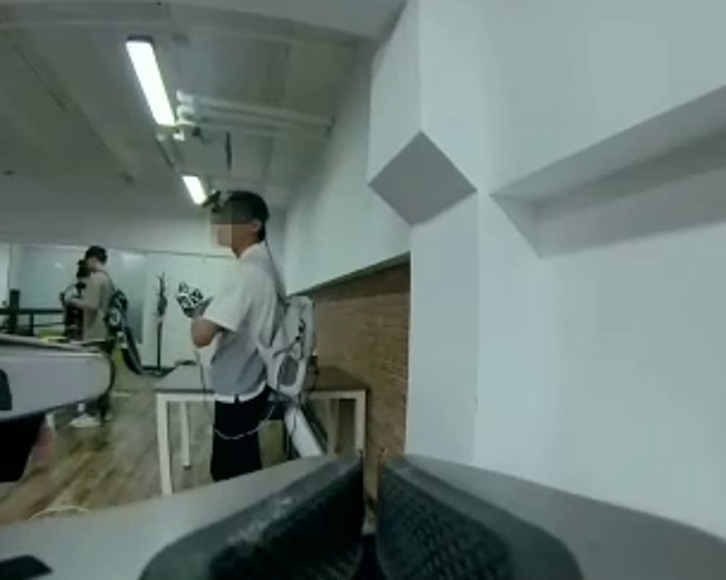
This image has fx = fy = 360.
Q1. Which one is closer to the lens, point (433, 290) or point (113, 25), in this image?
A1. Between point (433, 290) and point (113, 25), the one more in the foreground is point (433, 290).

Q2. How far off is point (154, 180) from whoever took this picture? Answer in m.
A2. In this image, the depth of point (154, 180) is roughly 5.49m.

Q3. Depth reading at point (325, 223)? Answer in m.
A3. From the viewpoint of this photo, point (325, 223) is 3.10m away.

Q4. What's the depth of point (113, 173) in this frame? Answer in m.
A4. Point (113, 173) is at a depth of 5.25m.

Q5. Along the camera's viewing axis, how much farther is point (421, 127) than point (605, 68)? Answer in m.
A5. The front-to-back separation from point (605, 68) back to point (421, 127) is 0.32m.

